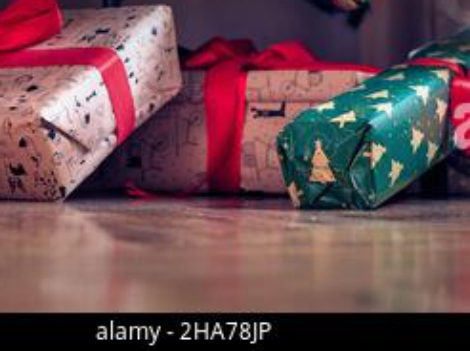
Euclidean the red satin ribbon near (232, 96)–the kraft paper wrapped present near (226, 121) - 0.03 m
the red satin ribbon near (232, 96) camera range - 2.21 m
the kraft paper wrapped present near (226, 121) range from camera - 2.20 m
the spot at (295, 142) camera distance - 2.00 m
the green wrapped present near (369, 138) to the spot at (463, 170) straight line - 0.24 m
the green wrapped present near (369, 138) depth (from camera) - 1.98 m
dist the spot at (442, 111) to the spot at (295, 142) - 0.18 m
the spot at (363, 52) camera depth - 2.65 m
